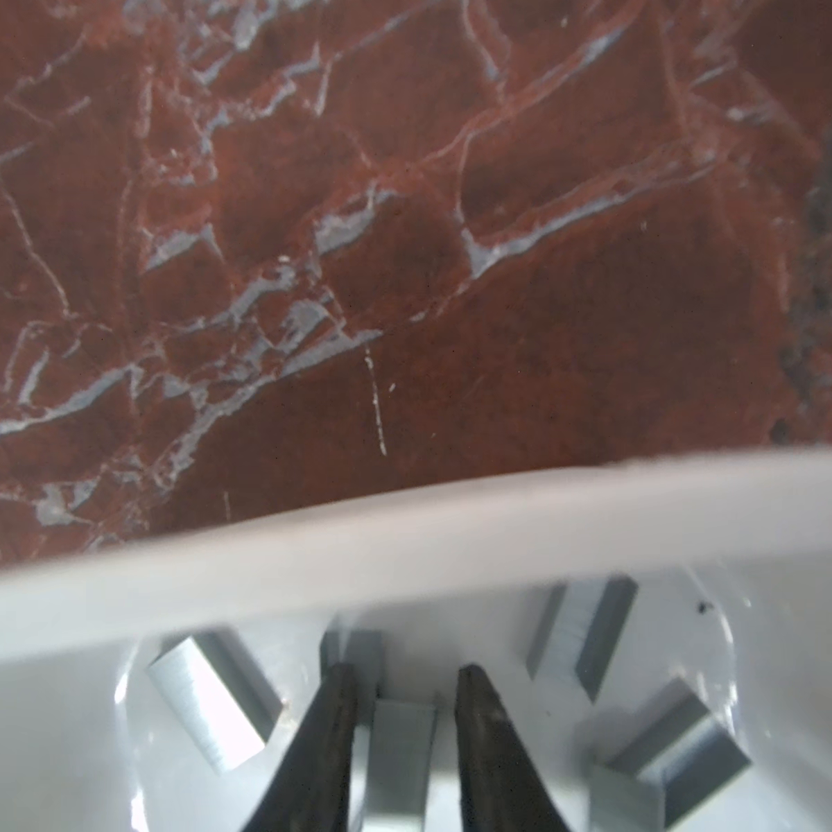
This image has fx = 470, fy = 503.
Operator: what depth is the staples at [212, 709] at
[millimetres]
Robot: Roughly 96 millimetres
